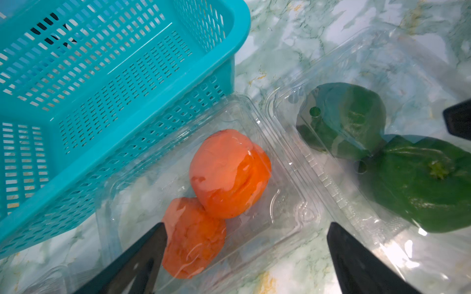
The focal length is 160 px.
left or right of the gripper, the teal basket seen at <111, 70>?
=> left
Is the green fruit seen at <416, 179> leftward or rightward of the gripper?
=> right
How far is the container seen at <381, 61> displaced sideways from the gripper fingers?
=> right: 16.9 centimetres
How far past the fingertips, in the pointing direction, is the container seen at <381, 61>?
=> 15.7 centimetres
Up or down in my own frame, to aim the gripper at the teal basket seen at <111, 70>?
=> up
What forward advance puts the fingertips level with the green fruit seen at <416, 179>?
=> 3.5 centimetres
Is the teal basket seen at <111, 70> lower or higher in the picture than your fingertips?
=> higher
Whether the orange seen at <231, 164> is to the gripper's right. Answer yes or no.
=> no
